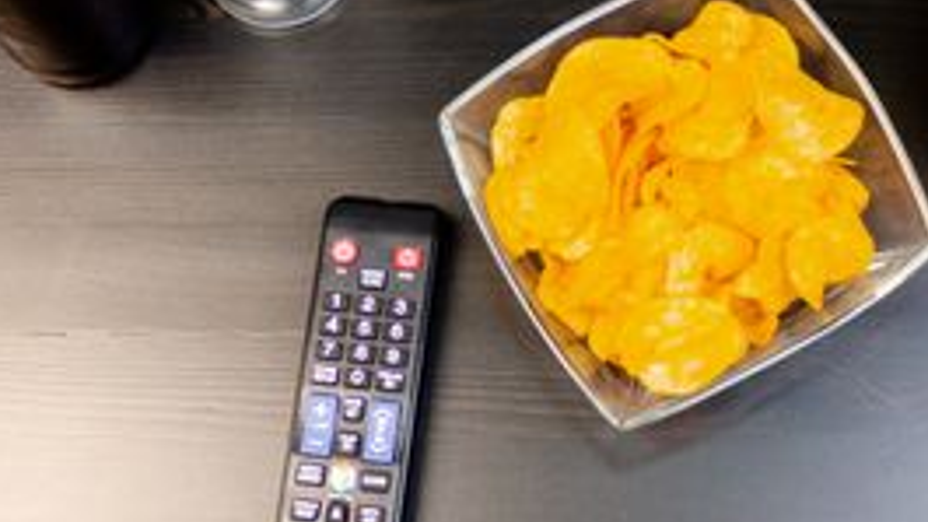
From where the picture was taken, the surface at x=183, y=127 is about 36 in away.
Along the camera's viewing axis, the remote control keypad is 34 in out.
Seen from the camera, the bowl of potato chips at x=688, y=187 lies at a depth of 34 in.
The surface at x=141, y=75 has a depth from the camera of 36 in.
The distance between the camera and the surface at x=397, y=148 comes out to 36 in.
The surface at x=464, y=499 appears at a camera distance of 34 in.
